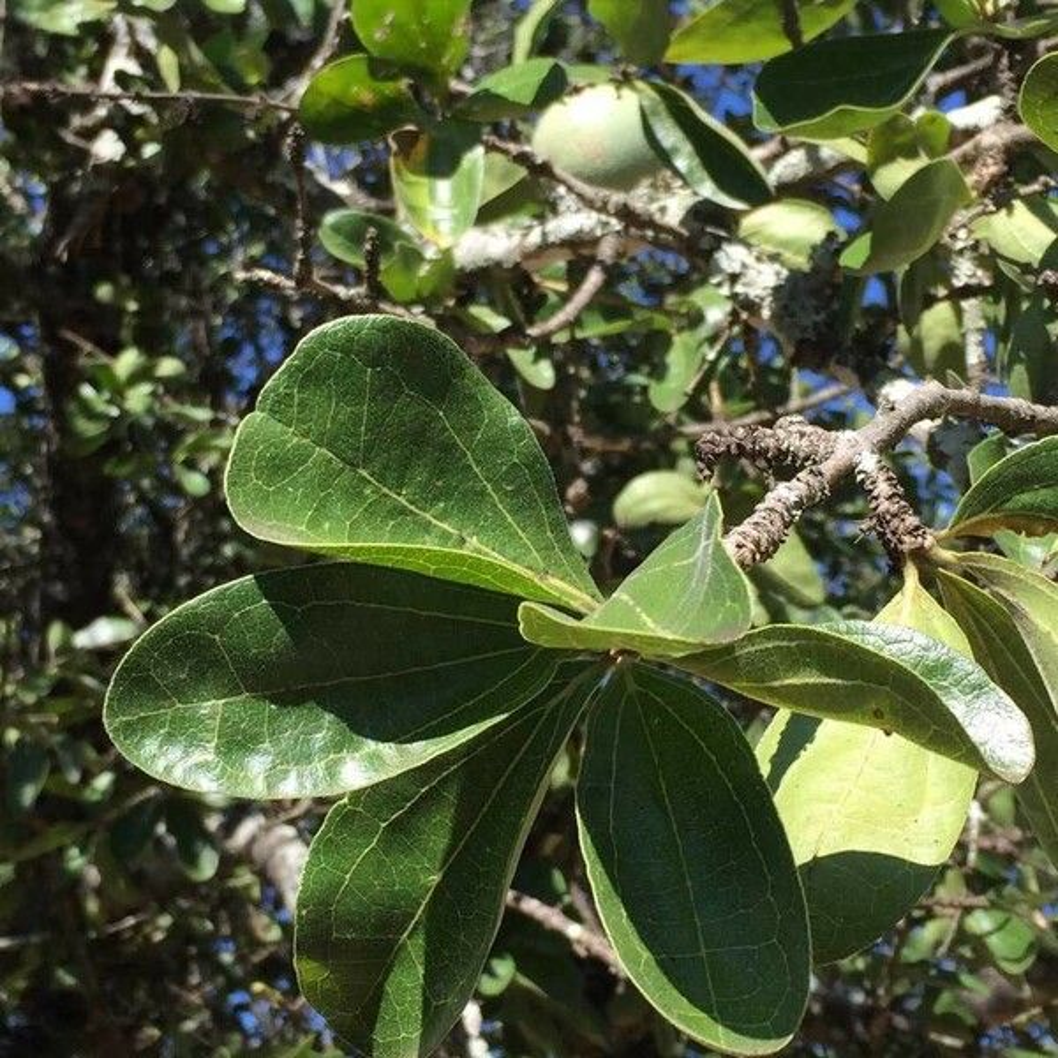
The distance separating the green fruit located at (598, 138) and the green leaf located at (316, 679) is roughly 10 inches.
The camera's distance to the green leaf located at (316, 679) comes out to 16 inches.
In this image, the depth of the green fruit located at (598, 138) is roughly 24 inches.
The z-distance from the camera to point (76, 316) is 34 inches.
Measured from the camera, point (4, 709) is 29 inches away.
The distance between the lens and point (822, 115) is 20 inches.
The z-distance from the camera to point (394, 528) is 16 inches.
